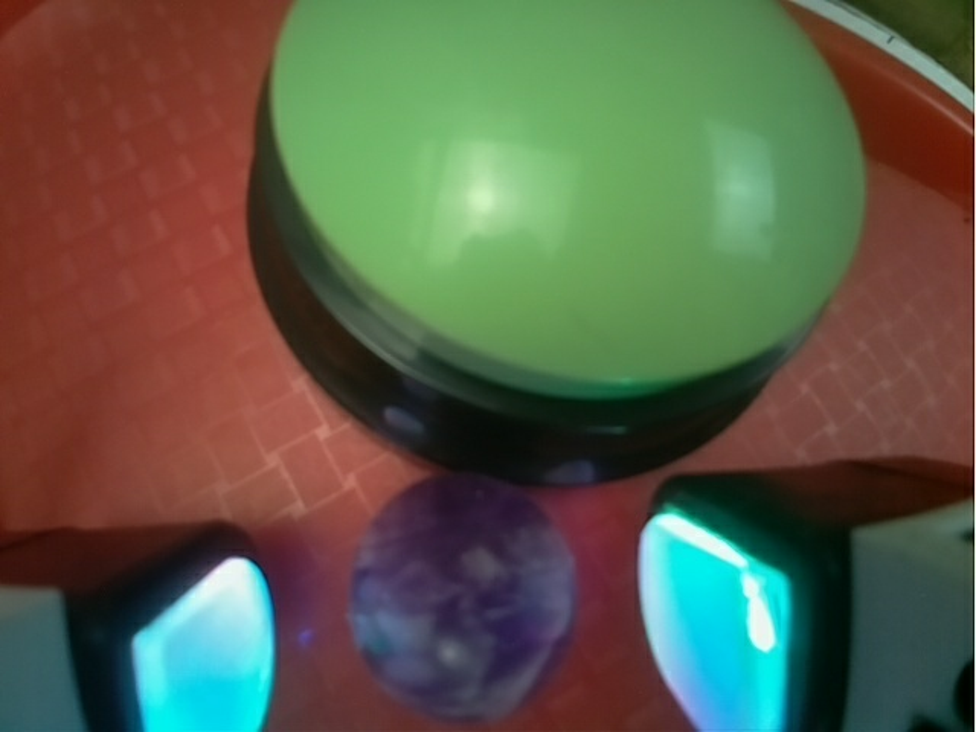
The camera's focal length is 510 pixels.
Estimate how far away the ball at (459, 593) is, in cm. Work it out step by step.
Actual span ≈ 2.3 cm
Opposite edges: (369, 530), (553, 659)
Apparent span = √((553 - 369)² + (659 - 530)²) = 225 px
Depth = focal length · actual span / apparent span = 510 · 2.3 / 225 = 5.2 cm
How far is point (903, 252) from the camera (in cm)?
9.6
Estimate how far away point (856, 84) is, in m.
0.092
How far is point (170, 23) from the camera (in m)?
0.094
